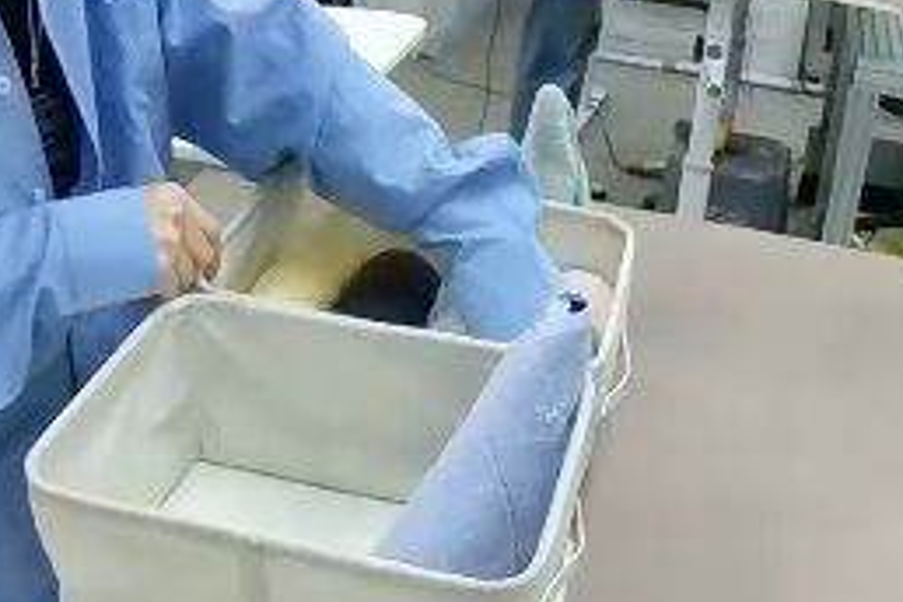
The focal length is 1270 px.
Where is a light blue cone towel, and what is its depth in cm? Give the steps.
Position in the image: (505, 456)
Endpoints: (467, 417), (557, 477)
Size in pixels = sqrt((557 - 467)^2 + (477 - 417)^2) = 108 px
Actual size: about 6.1 cm
Distance from the camera = focal length * actual size / size in pixels = 1270 * 6.1 / 108 = 71.7 cm
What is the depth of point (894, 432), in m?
0.95
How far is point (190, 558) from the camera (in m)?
0.64
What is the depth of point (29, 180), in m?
0.76
